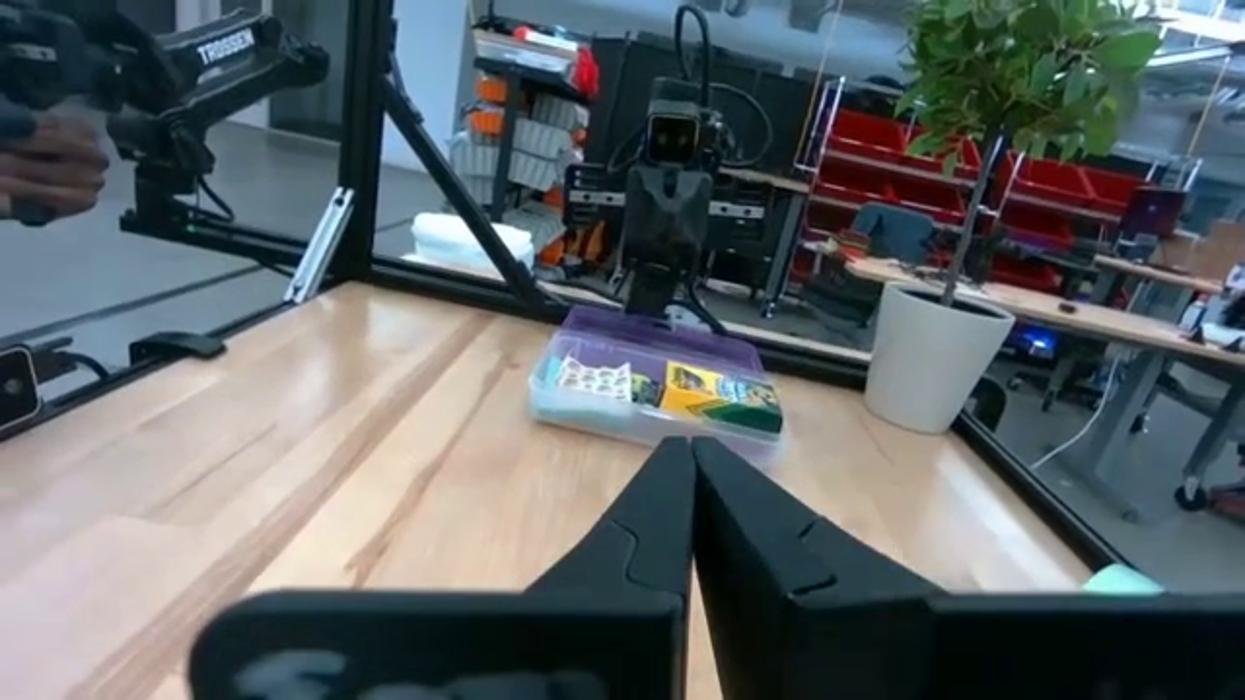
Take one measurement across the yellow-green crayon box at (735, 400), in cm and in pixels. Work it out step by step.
Physical span ≈ 9.5 cm
Edges: (665, 385), (781, 411)
Span in the image = √((781 − 665)² + (411 − 385)²) = 119 px
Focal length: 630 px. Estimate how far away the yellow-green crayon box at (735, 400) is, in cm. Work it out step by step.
Distance from the camera = focal length × physical span ÷ span in the image = 630 × 9.5 ÷ 119 = 50.3 cm
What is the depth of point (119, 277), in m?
2.52
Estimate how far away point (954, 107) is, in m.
0.61
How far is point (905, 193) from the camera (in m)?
4.10
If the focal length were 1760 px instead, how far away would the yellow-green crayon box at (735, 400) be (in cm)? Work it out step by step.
Distance from the camera = focal length × physical span ÷ span in the image = 1760 × 9.5 ÷ 119 = 140.5 cm
